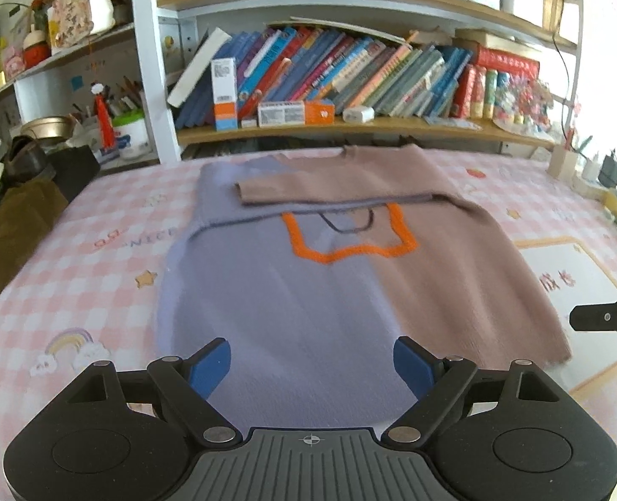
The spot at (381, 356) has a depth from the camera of 215 mm.
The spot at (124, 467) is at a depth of 42 mm.
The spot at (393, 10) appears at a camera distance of 602 mm.
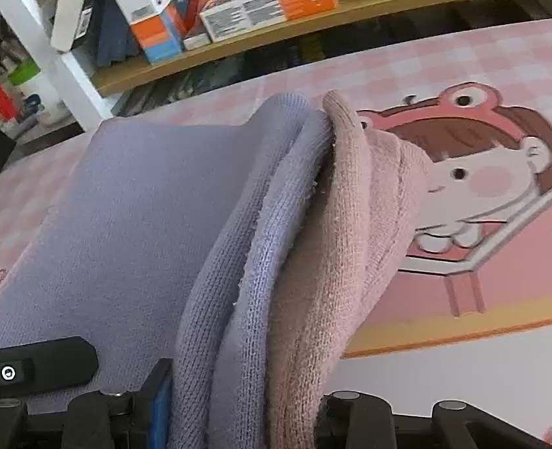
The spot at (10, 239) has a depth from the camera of 470 mm.
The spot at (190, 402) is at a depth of 106 mm.
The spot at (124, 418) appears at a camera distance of 86 mm.
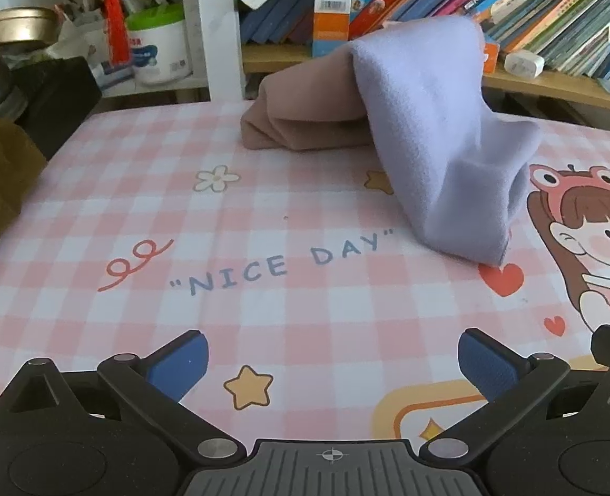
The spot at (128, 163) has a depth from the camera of 347 mm.
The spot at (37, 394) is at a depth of 73 mm.
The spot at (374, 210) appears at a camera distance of 291 mm.
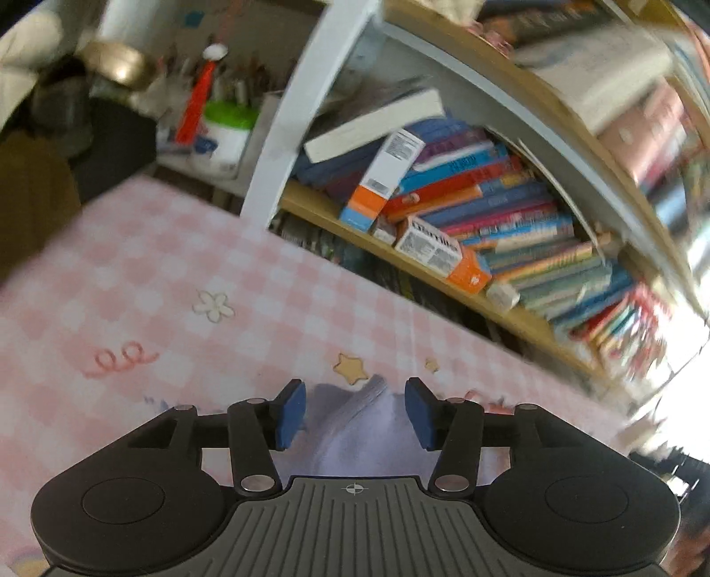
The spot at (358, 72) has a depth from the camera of 493 mm.
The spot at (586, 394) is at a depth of 536 mm.
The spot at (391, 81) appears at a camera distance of 506 mm.
